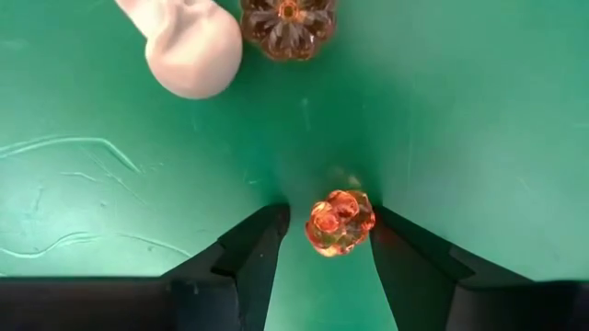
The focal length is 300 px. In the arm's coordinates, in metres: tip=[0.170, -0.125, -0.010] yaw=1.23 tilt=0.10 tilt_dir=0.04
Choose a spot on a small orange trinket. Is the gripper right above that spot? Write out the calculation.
Small orange trinket: pixel (340, 222)
Going straight down, the gripper lands at: (326, 218)
Offset right in the image ≈ 0.002 m
Offset up in the image ≈ 0.008 m
Image right, in the arm's axes = (cos(yaw), sin(yaw)) = (cos(1.23), sin(1.23)) = (0.334, 0.942)
Image up, in the arm's axes = (-sin(yaw), cos(yaw)) = (-0.942, 0.334)
Move = offset right × image right + offset up × image up = 0.002 × (0.334, 0.942) + 0.008 × (-0.942, 0.334) = (-0.007, 0.005) m
New position = tip + move = (0.170, -0.125) + (-0.007, 0.005) = (0.163, -0.120) m
Length of the move = √((-0.007)² + 0.005²) = 0.009 m
Lined up (within 0.02 m)? 0.009 < 0.02, so yes
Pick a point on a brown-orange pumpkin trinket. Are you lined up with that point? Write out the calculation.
Brown-orange pumpkin trinket: pixel (287, 22)
Going straight down, the gripper lands at: (326, 218)
Offset right in the image ≈ -0.014 m
Offset up in the image ≈ 0.065 m
Image right, in the arm's axes = (cos(yaw), sin(yaw)) = (cos(1.23), sin(1.23)) = (0.334, 0.942)
Image up, in the arm's axes = (-sin(yaw), cos(yaw)) = (-0.942, 0.334)
Move = offset right × image right + offset up × image up = -0.014 × (0.334, 0.942) + 0.065 × (-0.942, 0.334) = (-0.066, 0.009) m
New position = tip + move = (0.170, -0.125) + (-0.066, 0.009) = (0.104, -0.116) m
Length of the move = √((-0.066)² + 0.009²) = 0.067 m
Lined up (within 0.02 m)? 0.067 ≥ 0.02, so no
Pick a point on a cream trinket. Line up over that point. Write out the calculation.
Cream trinket: pixel (189, 46)
Going straight down, the gripper lands at: (326, 218)
Offset right in the image ≈ -0.035 m
Offset up in the image ≈ 0.060 m
Image right, in the arm's axes = (cos(yaw), sin(yaw)) = (cos(1.23), sin(1.23)) = (0.334, 0.942)
Image up, in the arm's axes = (-sin(yaw), cos(yaw)) = (-0.942, 0.334)
Move = offset right × image right + offset up × image up = -0.035 × (0.334, 0.942) + 0.060 × (-0.942, 0.334) = (-0.068, -0.013) m
New position = tip + move = (0.170, -0.125) + (-0.068, -0.013) = (0.102, -0.138) m
Length of the move = √((-0.068)² + (-0.013)²) = 0.069 m
Already lined up (within 0.02 m)? 0.069 ≥ 0.02, so no
